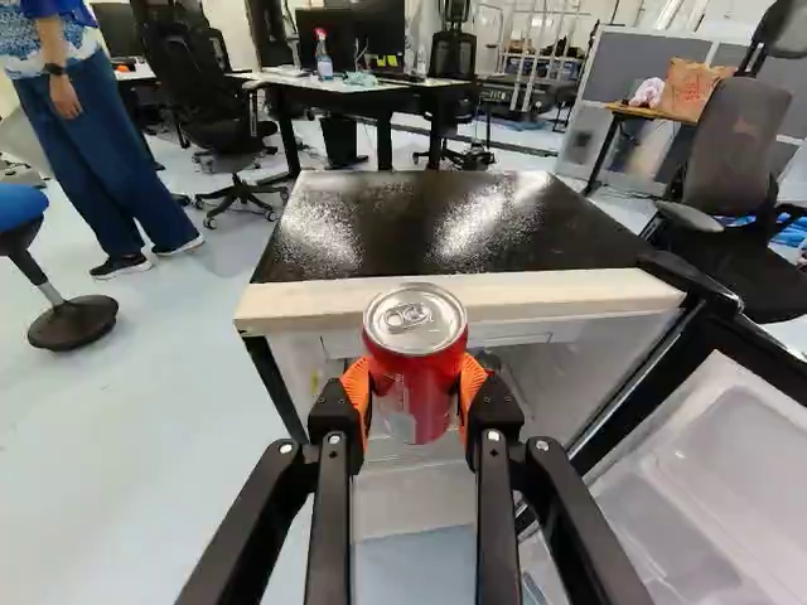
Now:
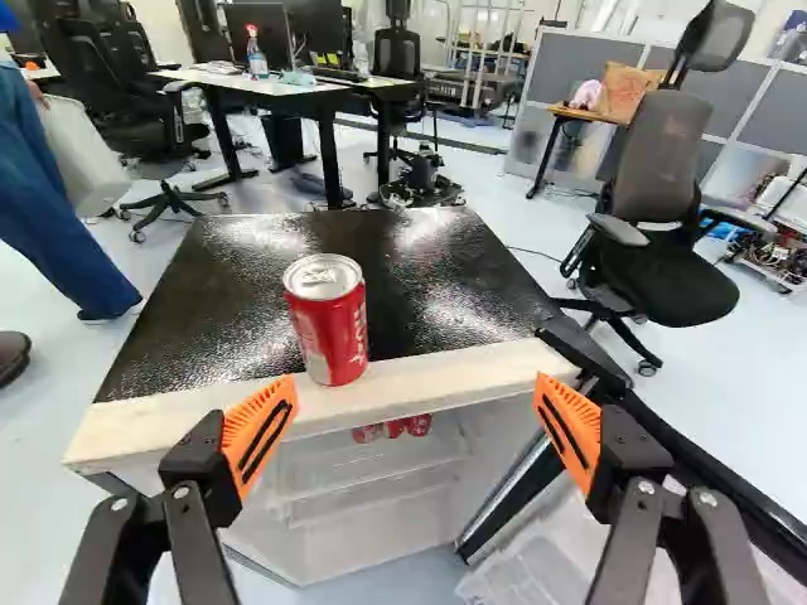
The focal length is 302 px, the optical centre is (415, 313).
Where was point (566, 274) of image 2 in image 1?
hidden
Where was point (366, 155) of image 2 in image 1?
[415, 155]
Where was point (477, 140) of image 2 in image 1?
[526, 142]
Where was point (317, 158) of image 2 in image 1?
[369, 157]
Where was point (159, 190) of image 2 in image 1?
[230, 183]
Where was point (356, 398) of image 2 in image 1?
[472, 297]
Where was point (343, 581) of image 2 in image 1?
[393, 543]
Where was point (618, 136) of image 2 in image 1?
[681, 135]
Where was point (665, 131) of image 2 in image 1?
[738, 123]
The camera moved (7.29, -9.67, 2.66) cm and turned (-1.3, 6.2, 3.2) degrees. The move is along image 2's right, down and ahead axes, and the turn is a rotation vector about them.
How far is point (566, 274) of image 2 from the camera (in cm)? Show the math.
In image 1: hidden, so can't triangulate
Depth ≈ 131.7 cm
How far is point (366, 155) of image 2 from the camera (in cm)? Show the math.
In image 1: (415, 155)
Lens distortion: small
Corrected for the turn = (415, 155) rotated by (1.3, -6.2, -3.2) degrees = (373, 146)
Disparity in y = 146 - 155 = -9 px, too small to triangulate
Depth ≈ 331.9 cm
